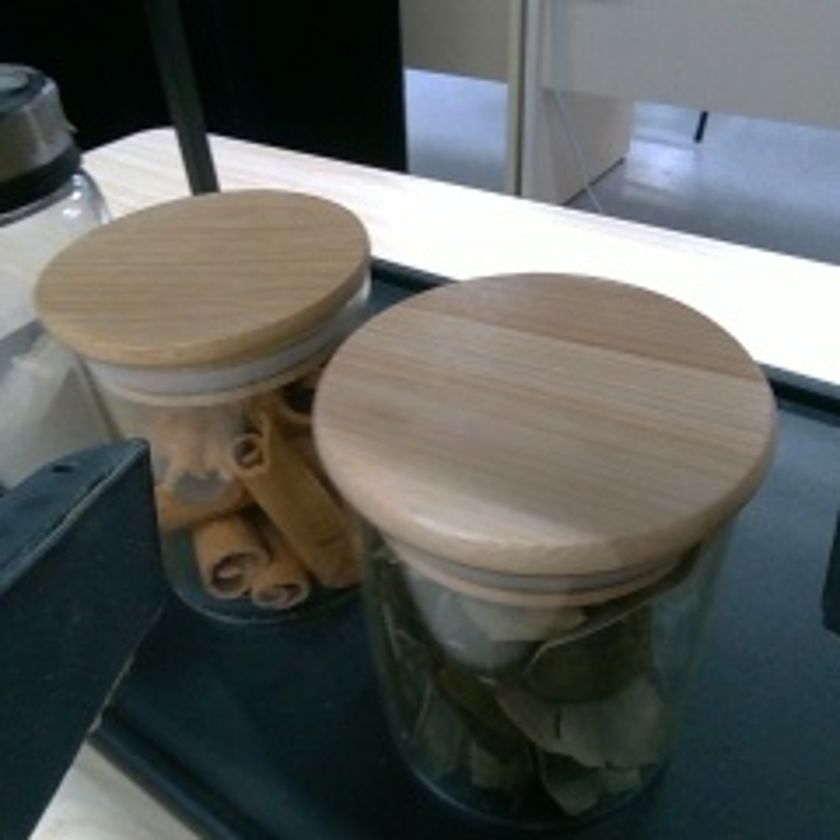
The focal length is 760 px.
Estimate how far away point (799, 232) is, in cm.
166.1
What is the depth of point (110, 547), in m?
0.080
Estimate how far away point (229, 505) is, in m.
0.154
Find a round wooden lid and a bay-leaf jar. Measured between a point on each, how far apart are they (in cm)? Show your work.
Round wooden lid: pixel (211, 278), depth ≈ 13.8 cm
Bay-leaf jar: pixel (547, 421), depth ≈ 10.0 cm
Gap across the image ≈ 6.0 cm
Depth gap = 13.8 − 10.0 = 3.8 cm
Total distance = √(gap across the image² + depth gap²) = √(6.0² + 3.8²) = 7.1 cm
